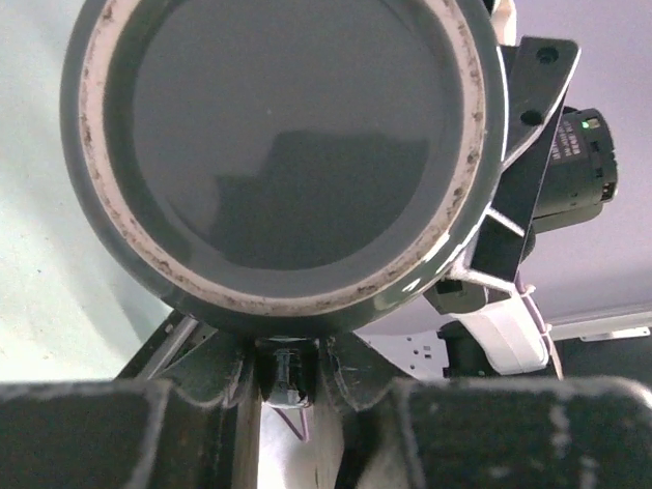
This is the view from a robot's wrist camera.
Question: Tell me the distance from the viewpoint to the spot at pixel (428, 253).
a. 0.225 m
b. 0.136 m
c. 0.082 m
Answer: c. 0.082 m

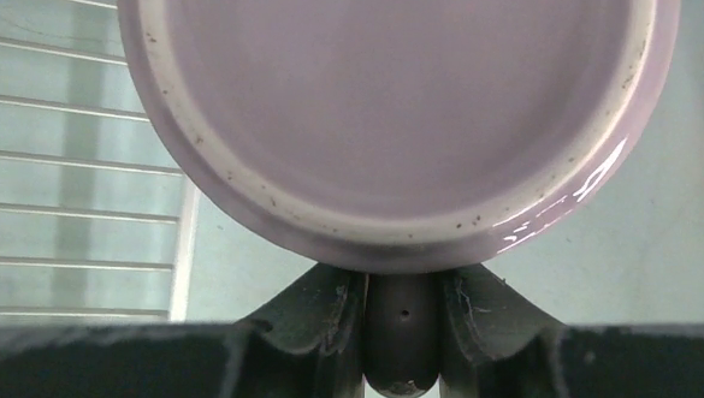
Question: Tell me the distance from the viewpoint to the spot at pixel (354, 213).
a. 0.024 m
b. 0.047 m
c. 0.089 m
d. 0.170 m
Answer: c. 0.089 m

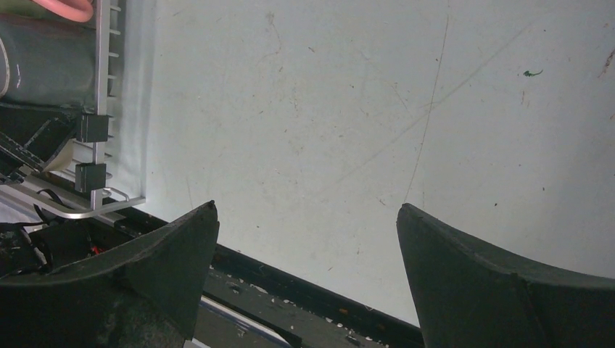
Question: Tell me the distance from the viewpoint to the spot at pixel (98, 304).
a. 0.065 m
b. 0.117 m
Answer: a. 0.065 m

